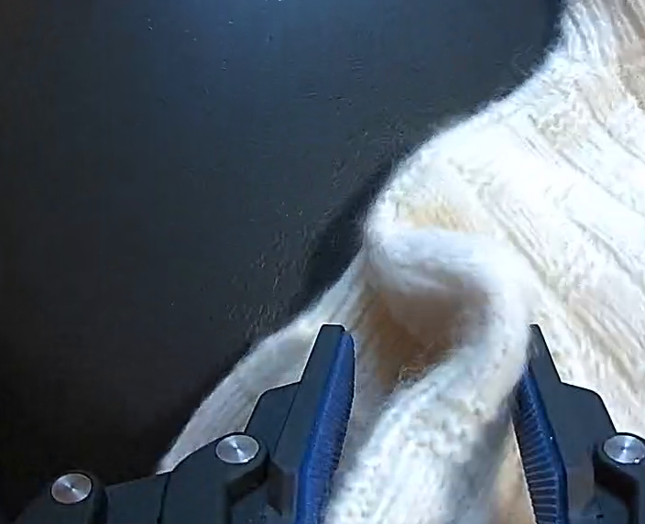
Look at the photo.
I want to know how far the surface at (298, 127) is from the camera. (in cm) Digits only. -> 17.3
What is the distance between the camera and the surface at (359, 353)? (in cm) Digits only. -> 13.7
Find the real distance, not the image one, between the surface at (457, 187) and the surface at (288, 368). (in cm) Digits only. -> 6.5
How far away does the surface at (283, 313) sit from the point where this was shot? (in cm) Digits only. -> 16.1
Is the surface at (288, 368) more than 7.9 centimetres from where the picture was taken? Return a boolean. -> true
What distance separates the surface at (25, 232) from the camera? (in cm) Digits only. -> 16.1
